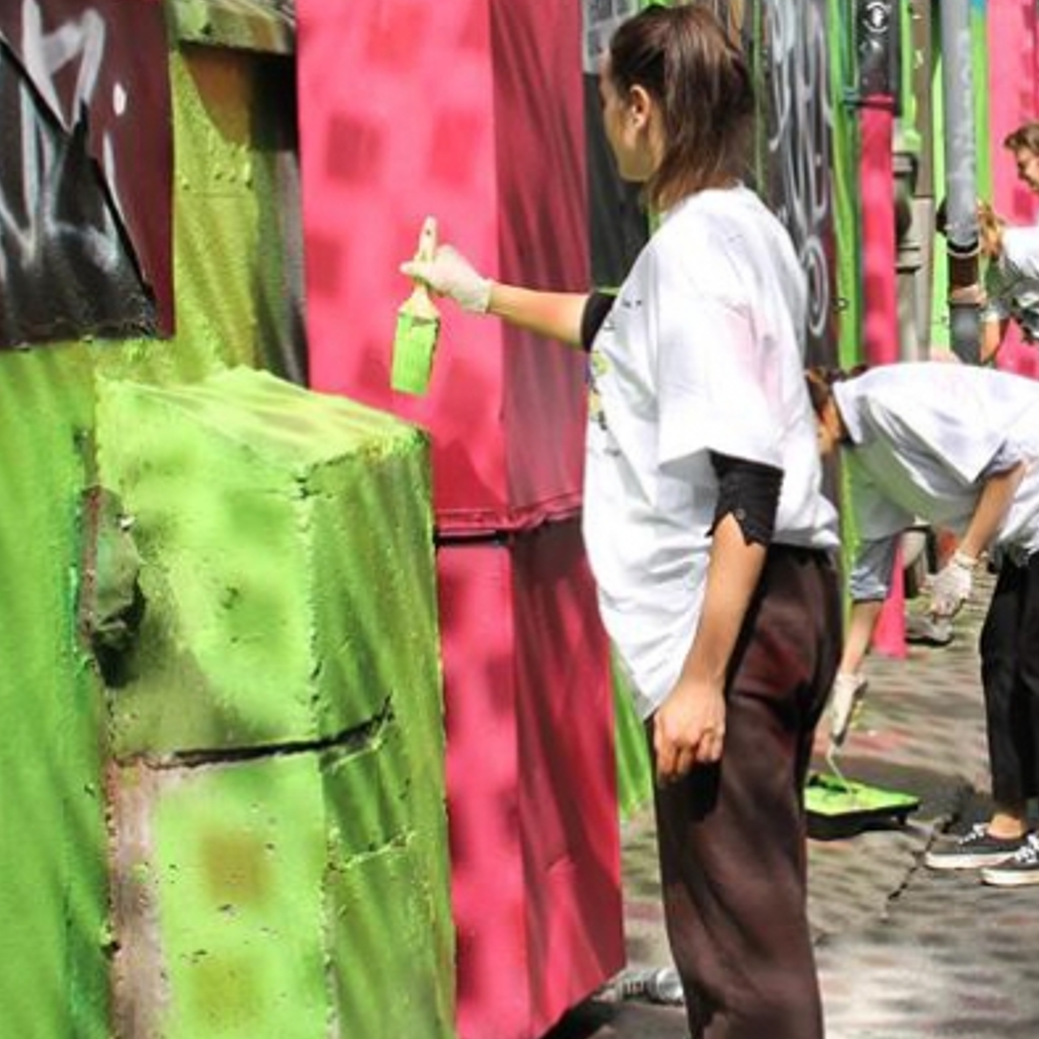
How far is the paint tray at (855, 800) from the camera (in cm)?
847.7
